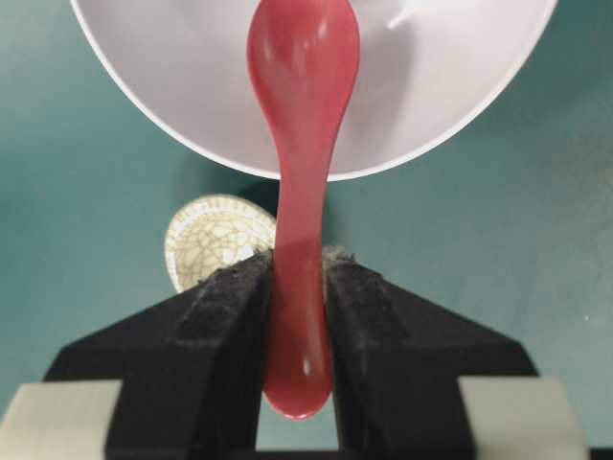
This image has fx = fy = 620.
Is it the case that the surface at (x=116, y=68) lies farther from the camera than the surface at (x=50, y=54)? True or false?
Answer: False.
Is it the case that the surface at (x=138, y=95) lies farther from the camera than the surface at (x=497, y=269)? True or false?
Answer: False.
Is it the case that the surface at (x=408, y=186) lies farther from the camera than the surface at (x=578, y=66)? True or false?
Answer: True.
How far away from the viewer does the surface at (x=456, y=227) sit in cm? Number only.
Answer: 27.5
Tell me how far it is between the surface at (x=578, y=66) and the surface at (x=138, y=95). Use cm. Number only.
Answer: 16.3
Estimate how far the surface at (x=50, y=54) lies from the surface at (x=497, y=269) in the physical scene. Use cm. Number only.
Answer: 22.9
The surface at (x=408, y=186) to the surface at (x=456, y=227), how far in cm? Number only.
Answer: 2.8
